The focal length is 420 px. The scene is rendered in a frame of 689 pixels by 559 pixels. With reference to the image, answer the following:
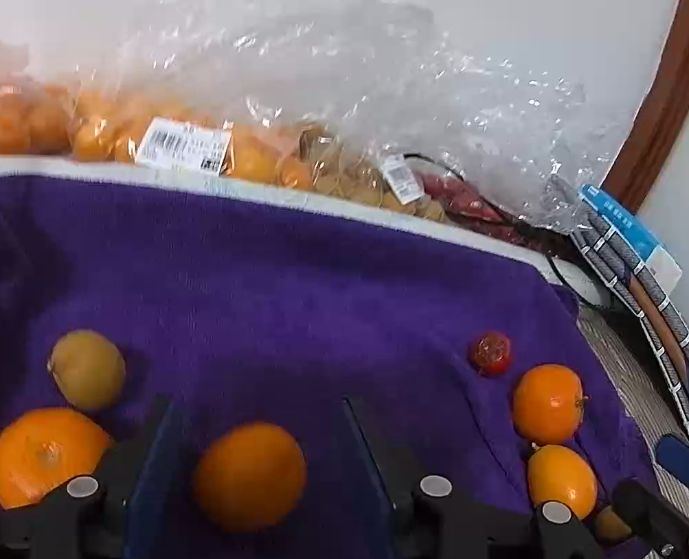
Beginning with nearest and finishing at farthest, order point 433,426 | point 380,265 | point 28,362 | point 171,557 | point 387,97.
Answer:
point 171,557 → point 28,362 → point 433,426 → point 380,265 → point 387,97

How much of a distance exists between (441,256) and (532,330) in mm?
83

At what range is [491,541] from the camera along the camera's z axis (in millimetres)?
67

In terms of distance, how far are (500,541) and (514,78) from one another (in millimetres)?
400

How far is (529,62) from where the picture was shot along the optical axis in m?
0.409

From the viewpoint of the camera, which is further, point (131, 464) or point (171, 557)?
point (171, 557)

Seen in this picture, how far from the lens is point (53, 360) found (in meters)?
0.113

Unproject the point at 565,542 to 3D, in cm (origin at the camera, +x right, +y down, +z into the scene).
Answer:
(4.5, 4.7, 6.0)

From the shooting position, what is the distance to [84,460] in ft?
0.288

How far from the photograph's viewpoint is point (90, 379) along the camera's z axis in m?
0.114

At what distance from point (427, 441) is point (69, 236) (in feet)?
0.614

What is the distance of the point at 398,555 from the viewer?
6.6 centimetres

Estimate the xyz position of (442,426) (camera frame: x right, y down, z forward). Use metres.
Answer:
(0.048, 0.068, 0.187)

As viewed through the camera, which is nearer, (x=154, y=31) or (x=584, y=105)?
(x=154, y=31)

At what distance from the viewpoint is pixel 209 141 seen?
0.822 feet

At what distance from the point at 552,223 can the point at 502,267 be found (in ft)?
0.324

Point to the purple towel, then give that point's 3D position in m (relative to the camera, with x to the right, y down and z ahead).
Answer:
[265, 289], at (-0.039, 0.005, 0.205)

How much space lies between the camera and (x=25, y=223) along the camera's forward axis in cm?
14.2
